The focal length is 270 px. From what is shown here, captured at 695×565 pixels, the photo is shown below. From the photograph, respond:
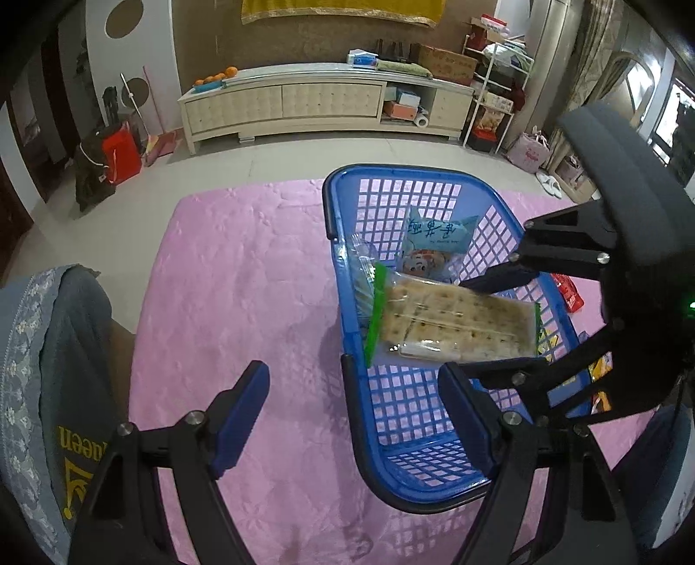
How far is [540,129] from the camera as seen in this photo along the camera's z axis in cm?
131.2

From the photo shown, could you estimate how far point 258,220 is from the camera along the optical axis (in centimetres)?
35.0

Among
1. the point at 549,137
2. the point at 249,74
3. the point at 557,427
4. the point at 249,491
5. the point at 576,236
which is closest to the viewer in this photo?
the point at 557,427

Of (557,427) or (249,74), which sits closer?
(557,427)

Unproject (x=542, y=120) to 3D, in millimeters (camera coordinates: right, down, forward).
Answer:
(1381, -1244, 1245)

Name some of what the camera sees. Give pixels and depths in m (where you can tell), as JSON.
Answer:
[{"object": "blue plastic basket", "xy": [347, 304], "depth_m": 0.149}, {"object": "grey-blue covered seat", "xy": [43, 347]}, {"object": "clear cracker pack", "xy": [456, 321]}, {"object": "low cabinet", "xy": [304, 104], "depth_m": 1.152}, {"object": "light blue snack pack", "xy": [439, 230], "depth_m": 0.252}, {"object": "pink cloth", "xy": [238, 283], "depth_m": 0.295}]

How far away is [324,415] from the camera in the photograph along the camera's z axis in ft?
0.750

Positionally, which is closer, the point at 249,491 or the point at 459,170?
the point at 249,491

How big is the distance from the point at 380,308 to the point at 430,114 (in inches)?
65.33

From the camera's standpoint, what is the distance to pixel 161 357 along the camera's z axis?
0.767ft

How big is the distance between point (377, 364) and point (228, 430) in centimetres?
10.9

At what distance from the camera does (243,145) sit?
4.108 feet

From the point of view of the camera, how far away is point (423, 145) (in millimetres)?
1398

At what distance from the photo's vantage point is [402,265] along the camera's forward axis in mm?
276

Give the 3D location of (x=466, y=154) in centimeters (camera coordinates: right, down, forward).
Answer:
(73.2, -87.7, 142.4)

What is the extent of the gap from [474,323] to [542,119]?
2.115 metres

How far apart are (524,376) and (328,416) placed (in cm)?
17.8

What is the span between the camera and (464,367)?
14.0 cm
